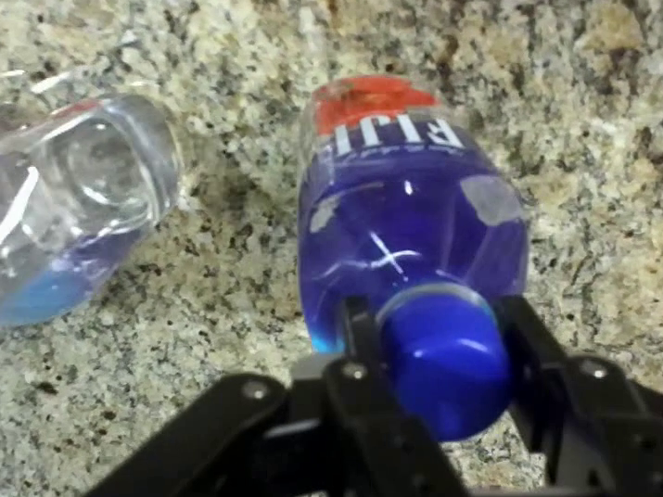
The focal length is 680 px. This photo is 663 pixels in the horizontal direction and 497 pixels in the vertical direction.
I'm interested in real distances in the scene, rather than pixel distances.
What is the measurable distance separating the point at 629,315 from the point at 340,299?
25.0 cm

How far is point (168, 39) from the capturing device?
1.094 feet

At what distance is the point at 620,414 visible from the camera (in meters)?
0.11

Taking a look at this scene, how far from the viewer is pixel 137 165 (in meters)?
0.30

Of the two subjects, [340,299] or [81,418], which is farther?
[81,418]

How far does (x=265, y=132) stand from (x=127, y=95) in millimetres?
69

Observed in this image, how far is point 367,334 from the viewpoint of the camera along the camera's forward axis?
0.15m

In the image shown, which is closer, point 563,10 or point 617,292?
point 563,10

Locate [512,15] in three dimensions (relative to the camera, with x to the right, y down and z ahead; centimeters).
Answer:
(8.2, -10.6, 31.7)

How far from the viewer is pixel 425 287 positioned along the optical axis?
0.16 metres

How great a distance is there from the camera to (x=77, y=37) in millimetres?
337

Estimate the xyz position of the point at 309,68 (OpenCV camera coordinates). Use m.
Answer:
(-0.011, -0.087, 0.333)

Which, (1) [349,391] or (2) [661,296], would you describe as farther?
(2) [661,296]

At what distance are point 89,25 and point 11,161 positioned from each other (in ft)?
0.43

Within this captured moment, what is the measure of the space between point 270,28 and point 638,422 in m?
0.27

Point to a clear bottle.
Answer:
(88,177)

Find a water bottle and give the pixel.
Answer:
(408, 204)

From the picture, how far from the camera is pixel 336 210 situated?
187 mm

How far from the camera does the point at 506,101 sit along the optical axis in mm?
332
